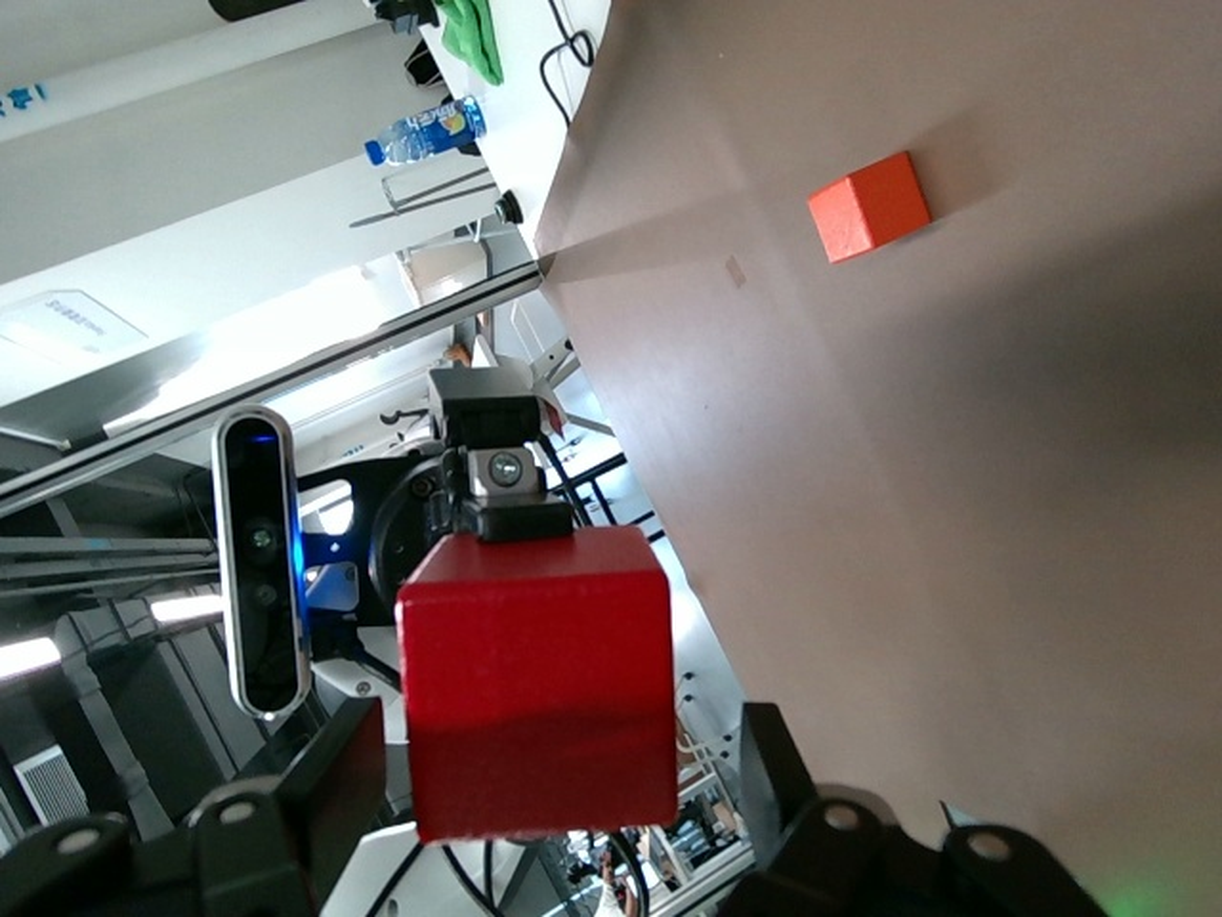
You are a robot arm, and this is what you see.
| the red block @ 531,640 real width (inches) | 2.1 |
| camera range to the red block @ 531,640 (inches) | 5.9 |
